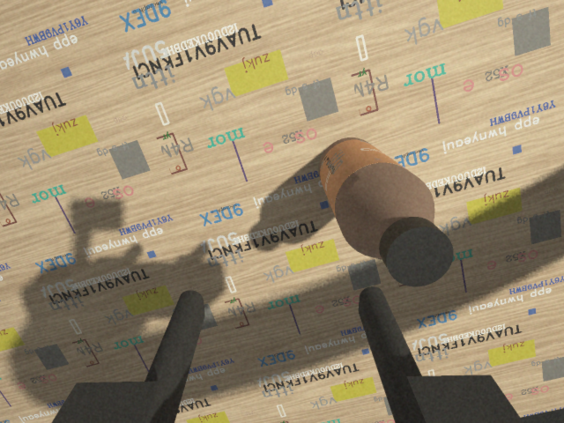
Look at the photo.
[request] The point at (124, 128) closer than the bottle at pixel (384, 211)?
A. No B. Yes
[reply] A.
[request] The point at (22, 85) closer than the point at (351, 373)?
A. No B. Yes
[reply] B.
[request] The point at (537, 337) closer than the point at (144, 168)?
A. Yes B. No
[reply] B.
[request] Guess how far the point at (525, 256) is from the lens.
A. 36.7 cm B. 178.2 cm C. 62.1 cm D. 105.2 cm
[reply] A.
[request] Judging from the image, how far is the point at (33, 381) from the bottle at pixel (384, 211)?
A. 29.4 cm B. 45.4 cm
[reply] B.
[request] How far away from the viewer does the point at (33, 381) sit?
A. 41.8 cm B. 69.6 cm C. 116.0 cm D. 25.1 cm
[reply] A.
